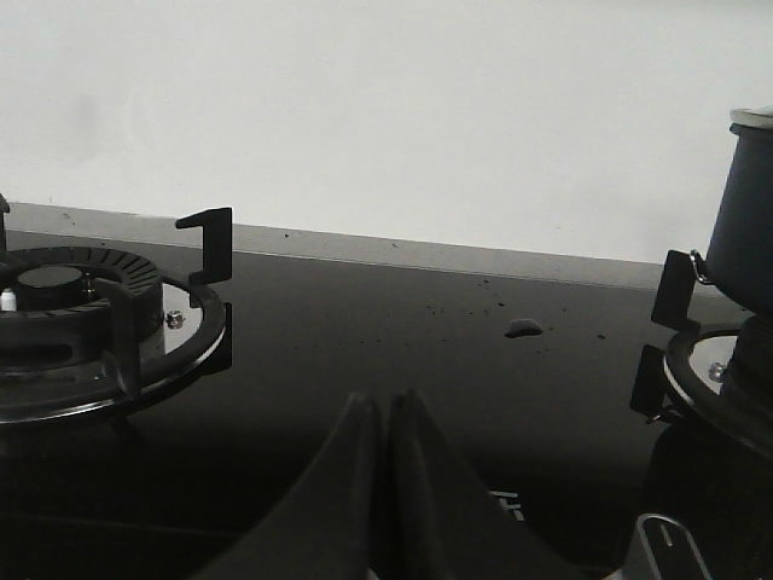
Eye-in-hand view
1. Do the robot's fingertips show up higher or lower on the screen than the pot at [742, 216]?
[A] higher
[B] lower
B
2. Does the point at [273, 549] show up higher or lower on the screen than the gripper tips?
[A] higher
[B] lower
B
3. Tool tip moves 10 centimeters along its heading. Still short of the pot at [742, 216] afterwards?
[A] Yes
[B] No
A
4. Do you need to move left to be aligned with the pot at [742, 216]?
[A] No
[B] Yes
A
